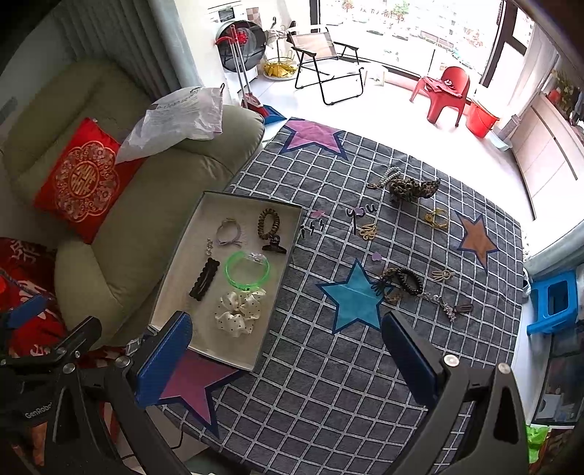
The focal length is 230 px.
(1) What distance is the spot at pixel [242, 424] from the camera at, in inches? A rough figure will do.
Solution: 11
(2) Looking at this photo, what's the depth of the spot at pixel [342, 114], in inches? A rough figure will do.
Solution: 55
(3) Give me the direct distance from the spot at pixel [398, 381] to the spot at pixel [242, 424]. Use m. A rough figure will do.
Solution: 0.27
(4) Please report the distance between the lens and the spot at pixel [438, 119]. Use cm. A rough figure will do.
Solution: 138
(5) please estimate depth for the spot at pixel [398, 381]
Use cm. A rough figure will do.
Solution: 30
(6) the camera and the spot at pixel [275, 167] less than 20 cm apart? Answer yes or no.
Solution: No.
